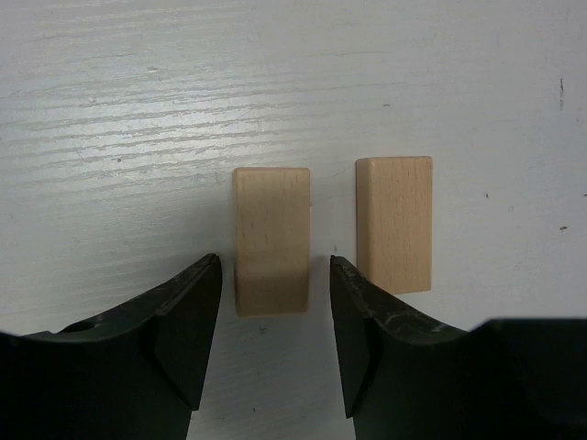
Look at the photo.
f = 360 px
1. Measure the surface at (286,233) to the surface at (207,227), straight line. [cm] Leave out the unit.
3.3
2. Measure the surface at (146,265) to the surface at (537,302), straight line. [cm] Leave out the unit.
19.7
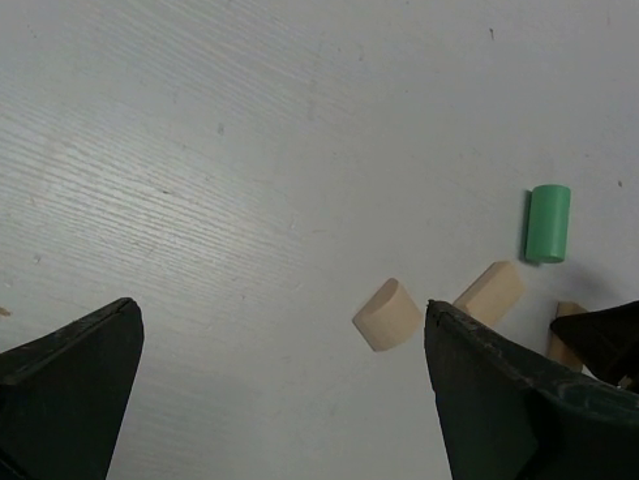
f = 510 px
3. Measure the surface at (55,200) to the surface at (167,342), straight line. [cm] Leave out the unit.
9.5
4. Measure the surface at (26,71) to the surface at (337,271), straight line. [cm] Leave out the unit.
20.9
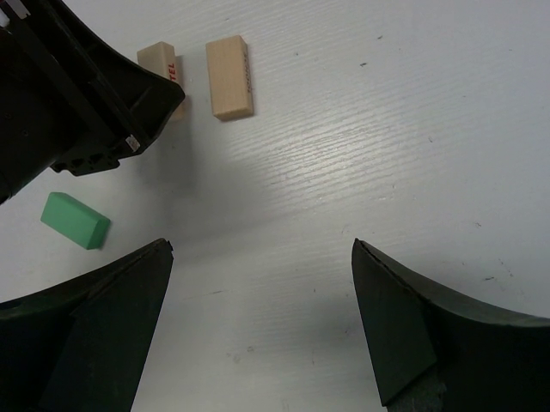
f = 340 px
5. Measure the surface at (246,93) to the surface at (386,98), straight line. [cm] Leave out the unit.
10.3
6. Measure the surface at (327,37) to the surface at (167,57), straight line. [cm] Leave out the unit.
12.7
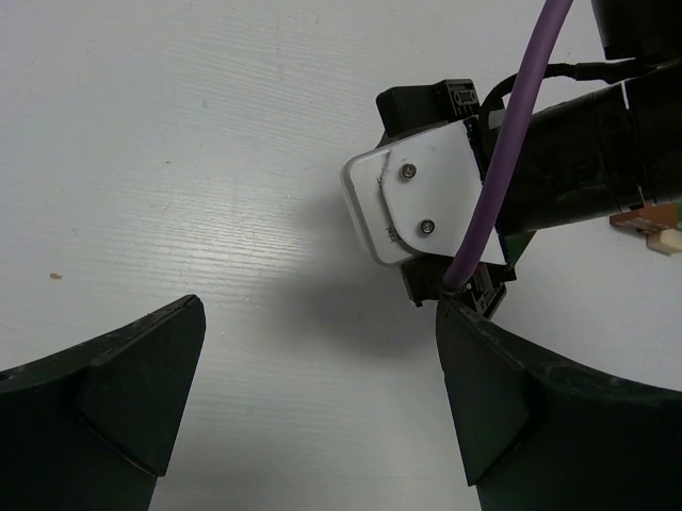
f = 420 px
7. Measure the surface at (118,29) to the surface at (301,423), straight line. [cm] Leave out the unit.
30.4
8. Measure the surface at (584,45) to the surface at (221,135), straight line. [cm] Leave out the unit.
37.8
